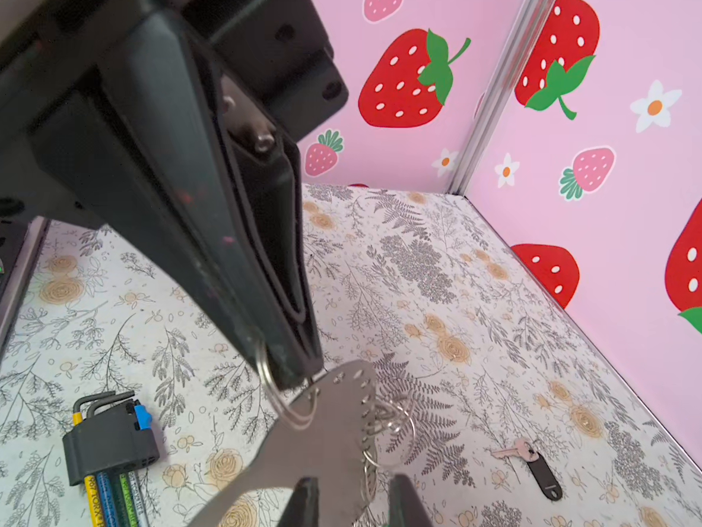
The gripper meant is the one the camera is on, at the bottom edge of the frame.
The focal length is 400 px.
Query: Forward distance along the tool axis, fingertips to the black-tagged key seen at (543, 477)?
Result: Roughly 8.4 inches
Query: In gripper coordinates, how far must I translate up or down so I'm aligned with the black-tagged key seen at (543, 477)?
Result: Down by 10.6 inches
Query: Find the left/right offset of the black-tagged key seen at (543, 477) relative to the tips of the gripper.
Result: Right by 7.8 inches
